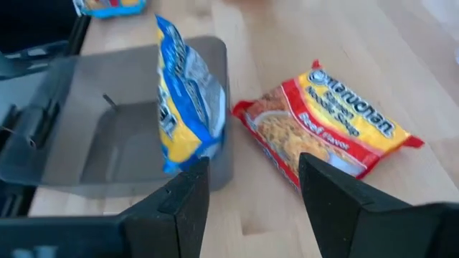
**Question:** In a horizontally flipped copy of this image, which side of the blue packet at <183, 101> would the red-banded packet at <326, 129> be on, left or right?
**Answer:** left

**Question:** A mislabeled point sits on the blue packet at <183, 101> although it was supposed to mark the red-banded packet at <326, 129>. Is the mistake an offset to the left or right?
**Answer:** left

